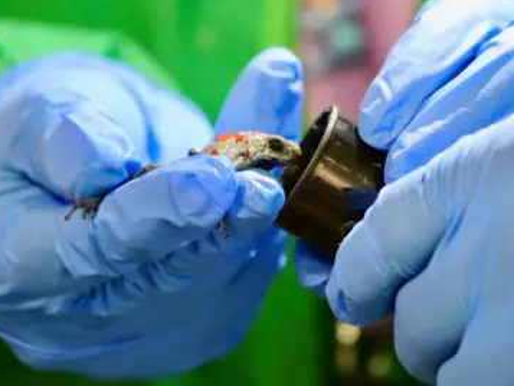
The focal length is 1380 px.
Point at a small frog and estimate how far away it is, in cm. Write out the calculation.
Pixel: (221, 146)
Opposite edges: (65, 215), (295, 143)
Apparent span = √((295 - 65)² + (215 - 143)²) = 241 px
Actual span ≈ 5.3 cm
Distance = focal length × actual span / apparent span = 1380 × 5.3 / 241 = 30.3 cm
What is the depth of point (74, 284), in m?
0.318
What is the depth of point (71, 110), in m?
0.325
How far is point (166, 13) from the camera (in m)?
0.430
